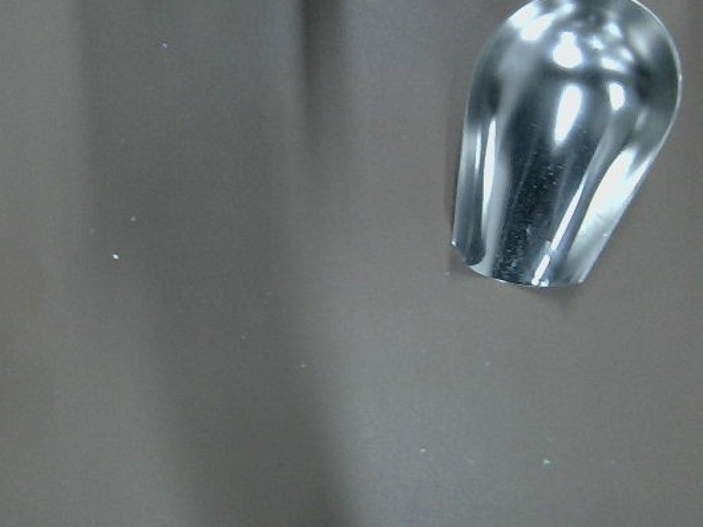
What depth does the camera see pixel (453,275) at (inches)? Roughly is fine. 13 inches.
What depth does the camera see pixel (251,252) at (inches)? Roughly is fine. 13 inches.
What depth does the camera see pixel (295,183) at (inches)? Roughly is fine. 13 inches.
What depth does the camera see pixel (622,523) at (inches)? Roughly is fine. 13 inches.
What depth does the camera see pixel (437,81) at (inches)? Roughly is fine. 13 inches.
What depth does the camera see pixel (266,422) at (inches)? Roughly is fine. 13 inches.
Tell me the distance from the camera to pixel (149,60). (Unit: inches) Roughly is fine. 13 inches.
Can you estimate how far pixel (266,422) is from pixel (149,60) (inches)? Roughly is fine. 8 inches.
